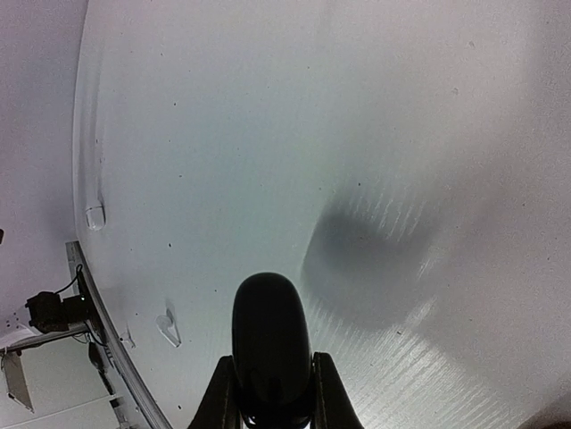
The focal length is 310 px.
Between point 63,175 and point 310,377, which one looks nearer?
point 310,377

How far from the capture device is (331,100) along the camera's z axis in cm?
10.8

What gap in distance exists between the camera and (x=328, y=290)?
0.124 metres

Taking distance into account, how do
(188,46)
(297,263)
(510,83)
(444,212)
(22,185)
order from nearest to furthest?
(510,83)
(444,212)
(297,263)
(188,46)
(22,185)

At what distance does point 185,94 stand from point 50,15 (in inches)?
22.44

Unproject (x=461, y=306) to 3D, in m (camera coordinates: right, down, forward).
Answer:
(0.059, 0.029, 0.084)

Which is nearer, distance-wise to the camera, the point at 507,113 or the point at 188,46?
the point at 507,113

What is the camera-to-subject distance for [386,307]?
4.12 inches

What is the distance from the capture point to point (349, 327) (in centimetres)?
11.8

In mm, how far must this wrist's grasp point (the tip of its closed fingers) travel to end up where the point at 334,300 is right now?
41

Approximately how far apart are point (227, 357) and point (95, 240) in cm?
50.4

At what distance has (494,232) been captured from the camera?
7.5 centimetres

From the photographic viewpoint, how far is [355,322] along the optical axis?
115mm

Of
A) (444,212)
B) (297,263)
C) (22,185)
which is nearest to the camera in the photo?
(444,212)

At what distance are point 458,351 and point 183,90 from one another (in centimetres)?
20.4

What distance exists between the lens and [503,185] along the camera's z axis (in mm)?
71

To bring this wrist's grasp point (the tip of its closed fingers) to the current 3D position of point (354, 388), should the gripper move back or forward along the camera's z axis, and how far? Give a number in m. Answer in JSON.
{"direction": "forward", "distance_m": 0.027}

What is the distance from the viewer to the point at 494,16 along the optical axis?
61 mm

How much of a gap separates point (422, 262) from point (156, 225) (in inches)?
8.41

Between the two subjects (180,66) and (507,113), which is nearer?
(507,113)

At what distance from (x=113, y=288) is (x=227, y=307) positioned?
1.112 ft

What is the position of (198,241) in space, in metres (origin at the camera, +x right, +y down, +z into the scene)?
(-0.052, 0.017, 0.194)

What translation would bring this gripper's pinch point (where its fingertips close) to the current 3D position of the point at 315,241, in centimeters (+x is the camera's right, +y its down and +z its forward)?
(1.5, -4.1, 3.2)

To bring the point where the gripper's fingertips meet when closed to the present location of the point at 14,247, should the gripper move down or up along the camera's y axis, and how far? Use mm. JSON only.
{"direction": "down", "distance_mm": 30}

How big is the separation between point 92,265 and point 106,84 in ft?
1.313

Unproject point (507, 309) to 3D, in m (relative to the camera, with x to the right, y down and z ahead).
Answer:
(0.069, 0.029, 0.073)

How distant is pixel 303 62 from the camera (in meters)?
0.114
